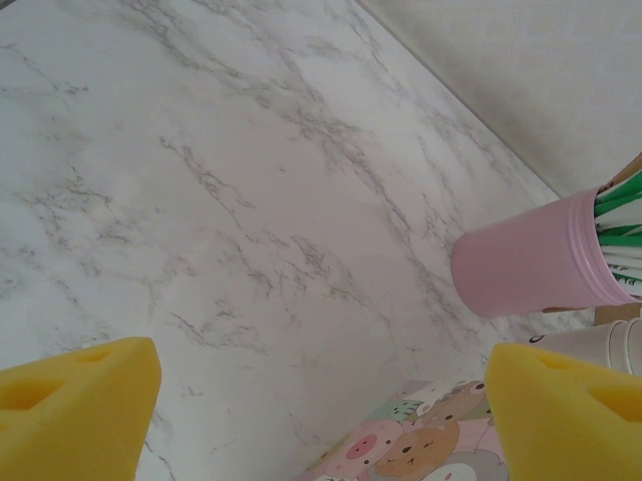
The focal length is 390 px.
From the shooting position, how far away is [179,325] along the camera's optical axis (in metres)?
0.294

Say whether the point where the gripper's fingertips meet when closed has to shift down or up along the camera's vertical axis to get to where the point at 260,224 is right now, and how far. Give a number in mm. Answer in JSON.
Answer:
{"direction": "up", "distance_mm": 43}

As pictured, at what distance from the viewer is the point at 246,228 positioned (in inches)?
13.43

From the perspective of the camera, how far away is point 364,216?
40.9 centimetres

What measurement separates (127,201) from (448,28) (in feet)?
1.485

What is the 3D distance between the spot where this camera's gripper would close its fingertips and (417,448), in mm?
207

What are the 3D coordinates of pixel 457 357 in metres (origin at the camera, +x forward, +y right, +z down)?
(0.421, 0.150, 0.127)

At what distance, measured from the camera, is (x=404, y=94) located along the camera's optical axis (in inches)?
19.46

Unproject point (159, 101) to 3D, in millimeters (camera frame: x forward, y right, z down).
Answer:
(333, -136, -118)

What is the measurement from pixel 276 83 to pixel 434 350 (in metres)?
0.321

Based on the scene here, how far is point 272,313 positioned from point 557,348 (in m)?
0.316

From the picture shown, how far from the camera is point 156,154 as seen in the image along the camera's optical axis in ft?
1.049

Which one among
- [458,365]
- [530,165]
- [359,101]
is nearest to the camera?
[458,365]

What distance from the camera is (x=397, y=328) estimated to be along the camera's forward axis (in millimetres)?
392

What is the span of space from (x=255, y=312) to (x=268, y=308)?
0.012 meters

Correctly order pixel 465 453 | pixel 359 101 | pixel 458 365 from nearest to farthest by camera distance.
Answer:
pixel 465 453 < pixel 458 365 < pixel 359 101

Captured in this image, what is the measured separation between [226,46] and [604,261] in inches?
15.37

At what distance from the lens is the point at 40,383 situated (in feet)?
0.235

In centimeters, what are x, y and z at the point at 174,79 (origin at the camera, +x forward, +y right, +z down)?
(34.5, -12.9, -14.2)

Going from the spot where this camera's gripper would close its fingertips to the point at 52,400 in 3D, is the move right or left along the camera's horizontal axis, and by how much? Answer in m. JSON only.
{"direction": "left", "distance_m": 0.045}

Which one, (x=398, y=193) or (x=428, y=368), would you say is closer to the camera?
(x=428, y=368)

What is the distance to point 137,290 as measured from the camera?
0.287 m

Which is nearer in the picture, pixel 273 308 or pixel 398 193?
pixel 273 308

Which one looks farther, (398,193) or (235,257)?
(398,193)

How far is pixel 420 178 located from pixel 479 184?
10.9 centimetres

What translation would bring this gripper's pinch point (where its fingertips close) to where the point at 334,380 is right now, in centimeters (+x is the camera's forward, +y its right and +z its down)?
(24.9, 1.2, 9.4)

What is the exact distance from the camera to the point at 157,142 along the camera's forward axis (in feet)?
1.060
